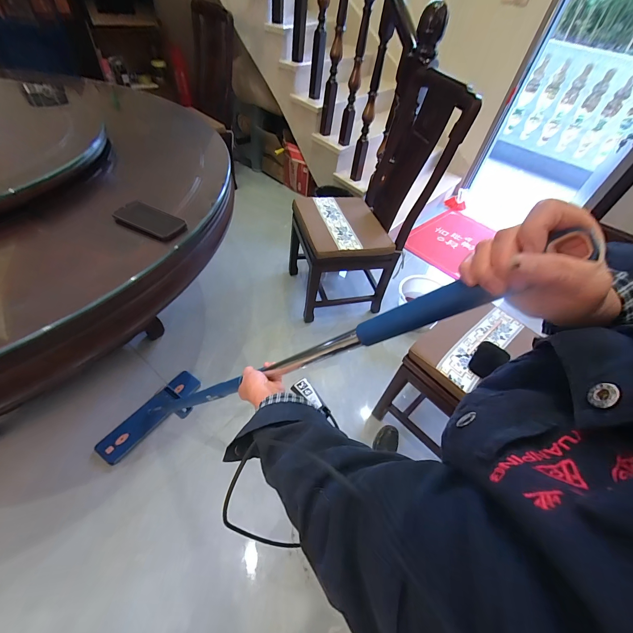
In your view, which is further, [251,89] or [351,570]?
[251,89]

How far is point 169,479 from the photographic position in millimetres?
1070

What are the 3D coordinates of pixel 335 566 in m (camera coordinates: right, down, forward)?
(0.015, 0.192, 0.233)

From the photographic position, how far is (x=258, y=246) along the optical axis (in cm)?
192.9

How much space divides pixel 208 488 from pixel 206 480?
0.087ft

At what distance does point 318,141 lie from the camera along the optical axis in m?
2.125

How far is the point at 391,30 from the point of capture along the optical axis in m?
1.574

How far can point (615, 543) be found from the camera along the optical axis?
10.1cm

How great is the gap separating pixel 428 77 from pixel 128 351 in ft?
5.652

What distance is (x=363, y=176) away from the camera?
2207 mm

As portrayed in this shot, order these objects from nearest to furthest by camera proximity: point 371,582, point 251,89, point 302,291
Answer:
point 371,582 < point 302,291 < point 251,89

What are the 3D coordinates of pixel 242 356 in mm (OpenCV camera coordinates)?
(-368, 195, 1500)

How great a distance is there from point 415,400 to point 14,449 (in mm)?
1490

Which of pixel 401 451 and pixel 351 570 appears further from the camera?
pixel 401 451

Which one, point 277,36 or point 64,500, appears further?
point 277,36

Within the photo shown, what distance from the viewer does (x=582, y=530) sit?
108mm

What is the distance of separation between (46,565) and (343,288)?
175.5 centimetres

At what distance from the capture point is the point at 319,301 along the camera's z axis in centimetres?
157.3

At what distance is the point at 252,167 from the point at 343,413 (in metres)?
2.242

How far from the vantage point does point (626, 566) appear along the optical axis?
9.6 centimetres

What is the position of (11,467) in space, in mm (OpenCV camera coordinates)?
(-1061, 525, 1056)

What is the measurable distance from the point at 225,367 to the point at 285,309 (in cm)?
45.3

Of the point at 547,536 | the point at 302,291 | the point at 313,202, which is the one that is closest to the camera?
the point at 547,536
